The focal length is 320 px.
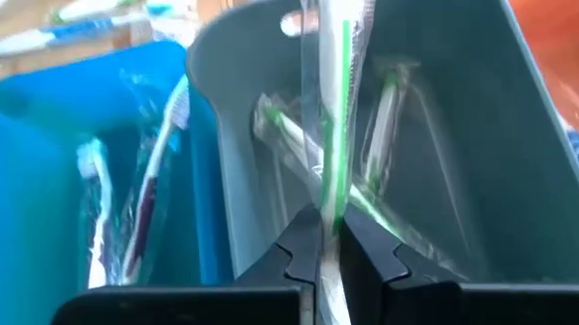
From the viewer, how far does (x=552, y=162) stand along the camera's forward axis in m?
0.12

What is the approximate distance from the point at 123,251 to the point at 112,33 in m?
0.18

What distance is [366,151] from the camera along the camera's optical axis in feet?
0.64

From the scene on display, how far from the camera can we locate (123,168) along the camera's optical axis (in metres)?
0.22

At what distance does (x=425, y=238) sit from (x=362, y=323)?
0.400 ft

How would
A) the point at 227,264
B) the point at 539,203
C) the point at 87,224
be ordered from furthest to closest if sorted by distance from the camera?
the point at 87,224 > the point at 227,264 > the point at 539,203

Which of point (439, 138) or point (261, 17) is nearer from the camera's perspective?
point (261, 17)

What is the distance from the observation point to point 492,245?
0.508ft

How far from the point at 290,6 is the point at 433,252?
150mm

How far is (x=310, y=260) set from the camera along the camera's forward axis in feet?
0.22

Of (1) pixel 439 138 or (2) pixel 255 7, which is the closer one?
(2) pixel 255 7

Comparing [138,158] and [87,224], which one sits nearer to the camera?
[87,224]

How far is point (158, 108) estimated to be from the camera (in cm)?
20.2

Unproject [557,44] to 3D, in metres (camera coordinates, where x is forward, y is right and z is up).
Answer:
(0.189, 0.164, 0.073)

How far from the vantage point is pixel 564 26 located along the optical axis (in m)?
0.18

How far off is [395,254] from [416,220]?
0.414ft

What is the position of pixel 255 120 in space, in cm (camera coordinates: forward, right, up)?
(20.8, -2.2, 2.7)

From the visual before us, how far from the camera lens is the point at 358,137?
200 millimetres

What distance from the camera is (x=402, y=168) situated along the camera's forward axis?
0.631ft

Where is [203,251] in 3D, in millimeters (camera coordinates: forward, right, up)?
(145, -38, -40)

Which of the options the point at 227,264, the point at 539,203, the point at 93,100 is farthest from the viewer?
the point at 93,100

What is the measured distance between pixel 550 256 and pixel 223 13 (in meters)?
0.18

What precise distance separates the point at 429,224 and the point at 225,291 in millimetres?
172
